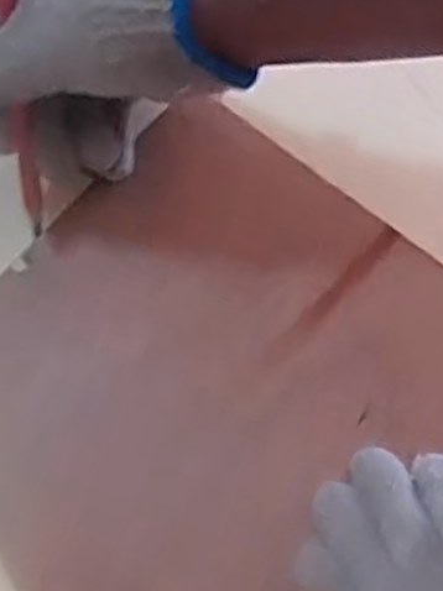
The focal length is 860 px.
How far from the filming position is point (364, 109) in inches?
17.46

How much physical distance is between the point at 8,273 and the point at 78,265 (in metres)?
0.035

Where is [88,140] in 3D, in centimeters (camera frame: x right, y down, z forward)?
(-6.4, -7.5, 42.4)

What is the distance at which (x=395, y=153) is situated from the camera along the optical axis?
1.444ft

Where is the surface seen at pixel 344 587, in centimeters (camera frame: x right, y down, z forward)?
(5.0, 11.9, 34.5)

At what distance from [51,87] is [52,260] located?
0.091m

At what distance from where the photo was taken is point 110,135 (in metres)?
0.427

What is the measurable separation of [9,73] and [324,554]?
246 millimetres

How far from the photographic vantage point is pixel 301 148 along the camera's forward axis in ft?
1.476

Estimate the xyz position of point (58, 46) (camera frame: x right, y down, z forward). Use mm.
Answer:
(-68, -104, 368)

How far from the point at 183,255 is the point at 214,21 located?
119 mm

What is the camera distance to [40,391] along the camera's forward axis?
41.6cm

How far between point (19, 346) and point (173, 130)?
13.6 centimetres

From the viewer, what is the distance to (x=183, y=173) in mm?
449

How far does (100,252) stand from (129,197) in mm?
32

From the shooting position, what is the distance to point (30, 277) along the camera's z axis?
43.3cm

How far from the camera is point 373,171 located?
0.442m

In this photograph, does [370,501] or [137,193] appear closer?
[370,501]

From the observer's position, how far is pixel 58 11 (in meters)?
0.367

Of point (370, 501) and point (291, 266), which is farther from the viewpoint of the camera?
point (291, 266)
